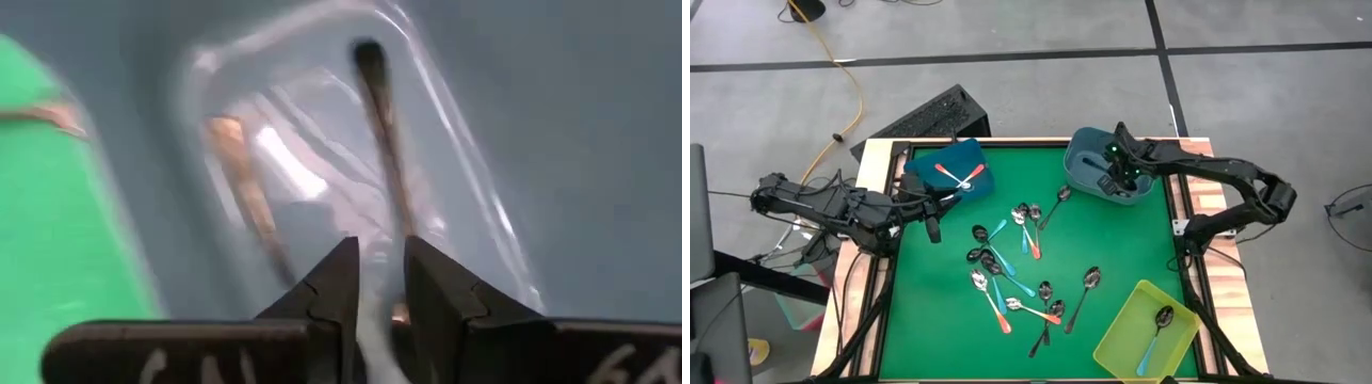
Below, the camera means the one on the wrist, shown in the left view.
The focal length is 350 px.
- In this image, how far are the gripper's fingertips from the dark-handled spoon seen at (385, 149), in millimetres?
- 108 millimetres.
